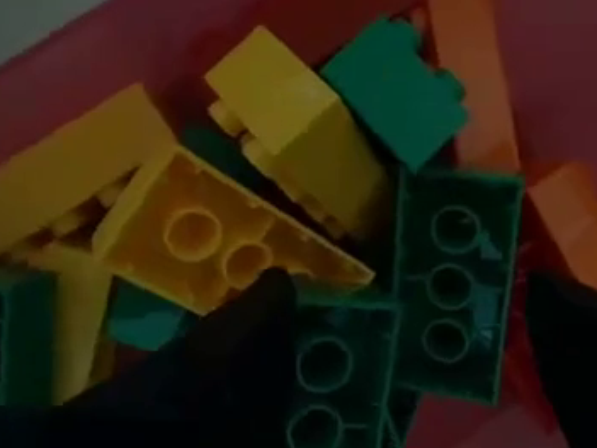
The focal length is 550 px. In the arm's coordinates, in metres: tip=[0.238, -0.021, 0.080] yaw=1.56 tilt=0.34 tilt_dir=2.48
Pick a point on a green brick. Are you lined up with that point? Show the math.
Green brick: pixel (458, 208)
Going straight down, the gripper lands at: (381, 265)
Error right in the picture ~ 0.019 m
Error up in the picture ~ 0.014 m
Picture right, in the arm's axes = (cos(yaw), sin(yaw)) = (cos(1.56), sin(1.56)) = (0.011, 1.000)
Picture up, in the arm's axes = (-sin(yaw), cos(yaw)) = (-1.000, 0.011)
Move = error right * picture right + error up * picture up = 0.019 * (0.011, 1.000) + 0.014 * (-1.000, 0.011) = (-0.014, 0.019) m
New position = tip + move = (0.238, -0.021) + (-0.014, 0.019) = (0.224, -0.002) m
Length of the move = sqrt((-0.014)**2 + 0.019**2) = 0.024 m
Lined up (within 0.02 m)? 0.024 >= 0.02, so no
